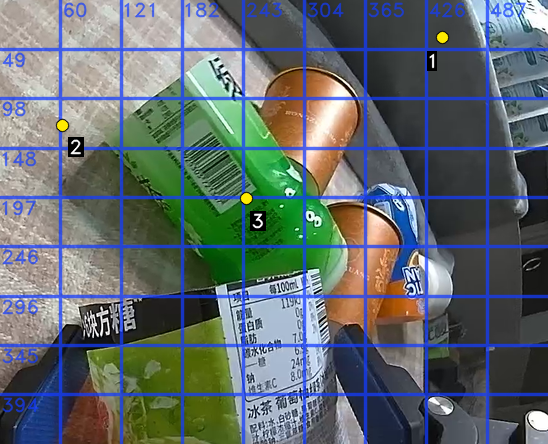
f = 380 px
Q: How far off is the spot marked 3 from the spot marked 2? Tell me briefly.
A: Around 8.3 centimeters.
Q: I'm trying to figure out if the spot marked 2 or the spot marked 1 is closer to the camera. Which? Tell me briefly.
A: Should be the spot marked 2.
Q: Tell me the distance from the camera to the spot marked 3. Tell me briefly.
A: Close to 14.8 centimeters.
